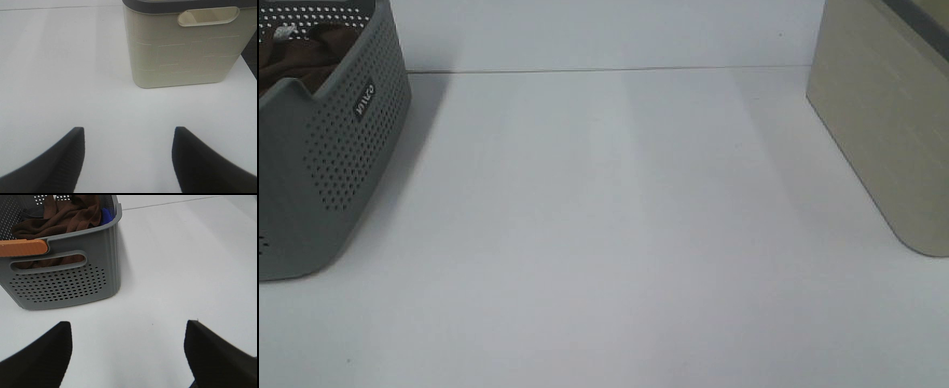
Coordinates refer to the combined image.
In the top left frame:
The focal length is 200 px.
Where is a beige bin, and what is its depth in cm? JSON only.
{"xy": [184, 52], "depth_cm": 37.5}
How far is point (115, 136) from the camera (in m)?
0.395
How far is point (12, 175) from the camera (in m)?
0.070
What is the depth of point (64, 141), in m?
0.096
